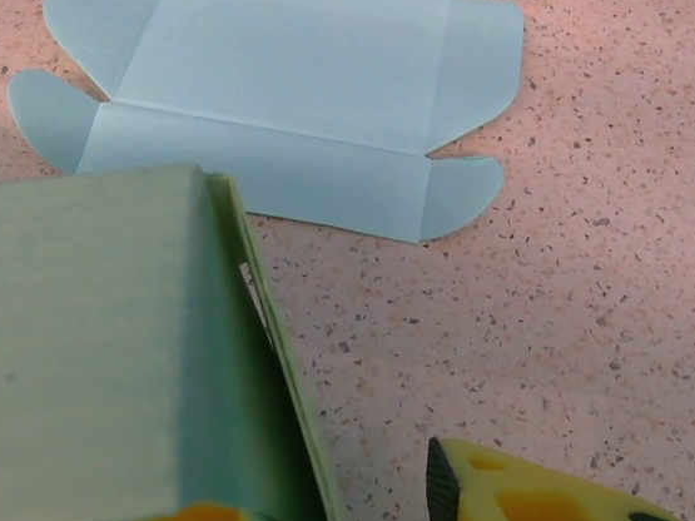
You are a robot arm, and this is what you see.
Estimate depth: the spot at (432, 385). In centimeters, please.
17.8
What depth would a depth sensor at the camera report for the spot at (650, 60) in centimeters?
23.7
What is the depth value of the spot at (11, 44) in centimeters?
23.8
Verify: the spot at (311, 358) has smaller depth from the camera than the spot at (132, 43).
Yes.
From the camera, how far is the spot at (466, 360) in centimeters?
18.1
